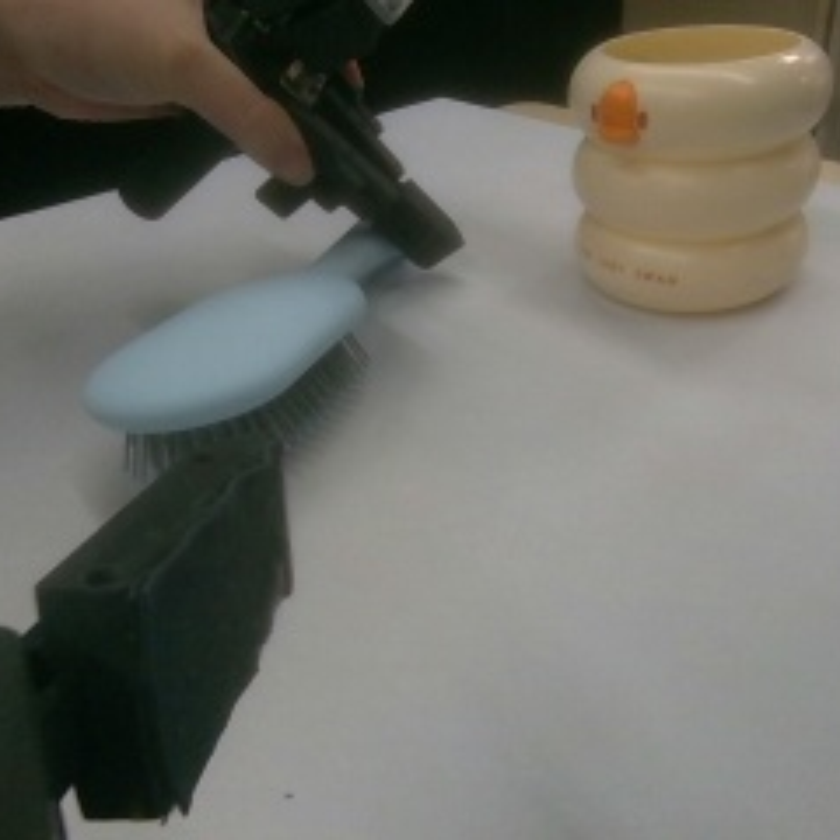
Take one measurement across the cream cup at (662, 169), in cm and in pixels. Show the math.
True size ≈ 9.8 cm
Endpoints: (575, 169), (820, 169)
Apparent size = 820 - 575 = 245 px
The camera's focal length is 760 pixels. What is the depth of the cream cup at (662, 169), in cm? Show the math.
Distance from the camera = focal length × true size / apparent size = 760 × 9.8 / 245 = 30.4 cm
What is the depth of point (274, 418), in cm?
28.1
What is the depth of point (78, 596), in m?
0.06
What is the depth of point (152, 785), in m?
0.07
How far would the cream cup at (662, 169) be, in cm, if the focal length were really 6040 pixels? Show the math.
Distance from the camera = focal length × true size / apparent size = 6040 × 9.8 / 245 = 241.6 cm
